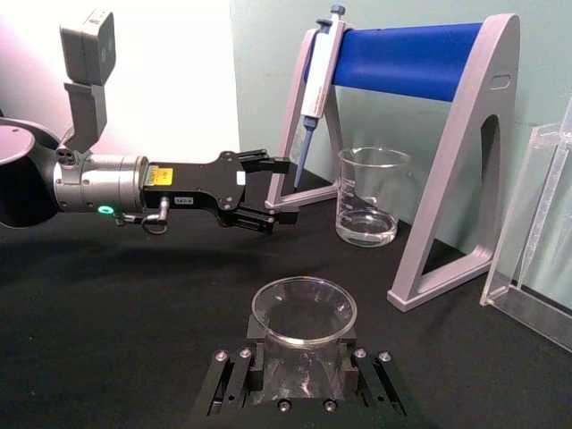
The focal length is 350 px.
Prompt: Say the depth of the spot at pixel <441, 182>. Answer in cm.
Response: About 32.2 cm

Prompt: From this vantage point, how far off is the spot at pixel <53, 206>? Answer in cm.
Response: About 32.9 cm

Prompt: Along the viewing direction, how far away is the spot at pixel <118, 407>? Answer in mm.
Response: About 265 mm

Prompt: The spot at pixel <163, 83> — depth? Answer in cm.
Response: About 94.9 cm

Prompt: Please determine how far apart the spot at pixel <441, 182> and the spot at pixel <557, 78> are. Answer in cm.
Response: About 15.6 cm

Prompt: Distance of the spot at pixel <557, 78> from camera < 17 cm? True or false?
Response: False

